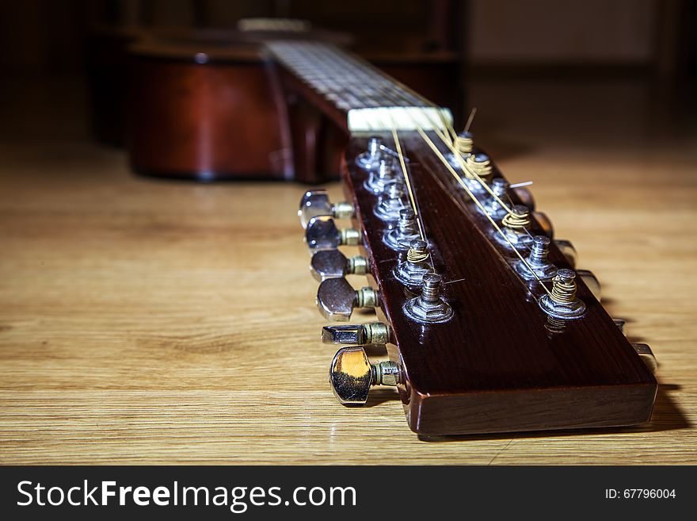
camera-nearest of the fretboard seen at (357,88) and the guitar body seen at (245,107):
the fretboard
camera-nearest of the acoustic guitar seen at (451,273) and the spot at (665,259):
the acoustic guitar seen at (451,273)
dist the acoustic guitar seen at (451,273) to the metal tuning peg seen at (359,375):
2.4 inches
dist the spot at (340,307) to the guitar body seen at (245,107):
19.0 inches
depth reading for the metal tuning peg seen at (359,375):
21.0 inches
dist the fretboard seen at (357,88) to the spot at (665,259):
8.6 inches
